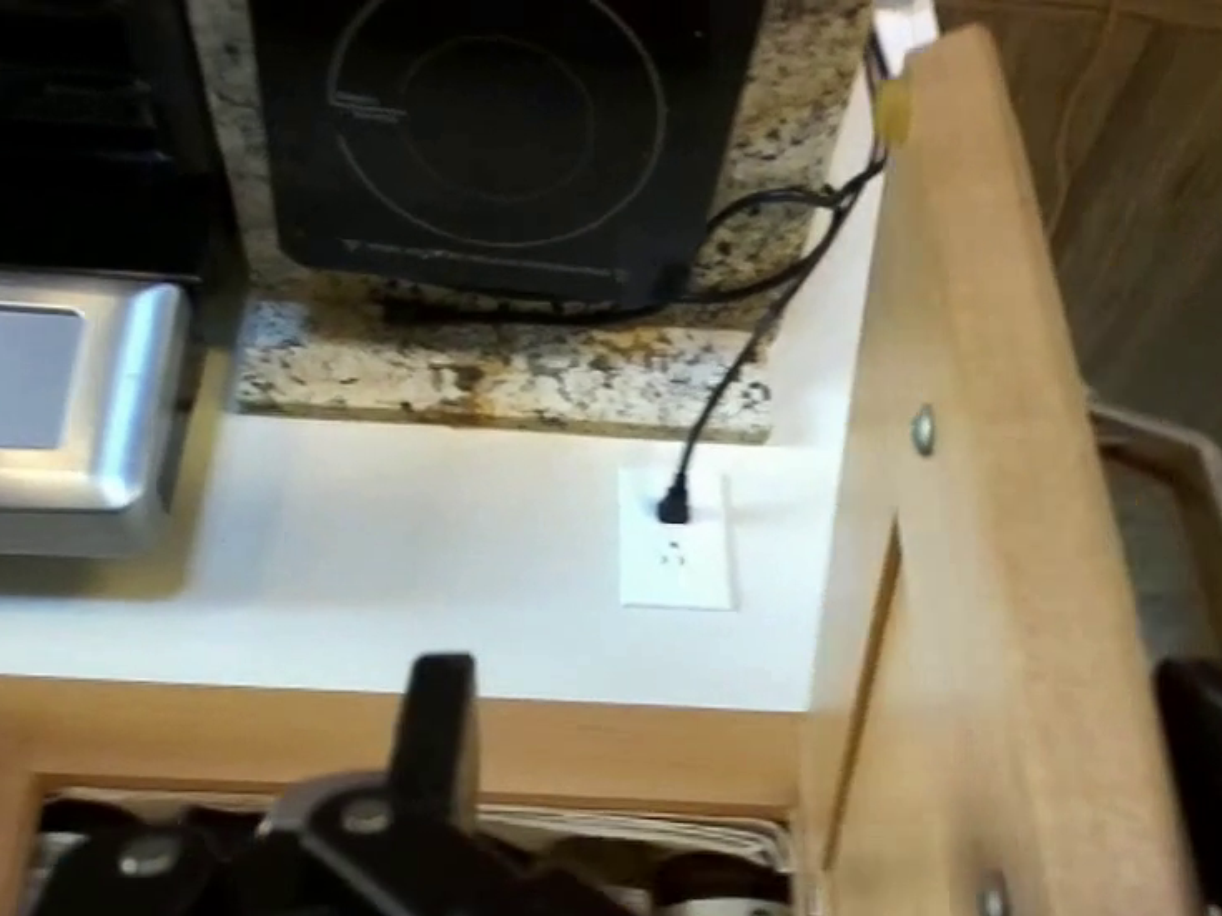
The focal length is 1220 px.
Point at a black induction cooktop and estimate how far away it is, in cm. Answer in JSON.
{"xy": [499, 130], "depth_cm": 76.7}
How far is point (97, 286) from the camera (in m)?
0.799
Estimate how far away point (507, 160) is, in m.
0.788
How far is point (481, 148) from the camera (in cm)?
78.0
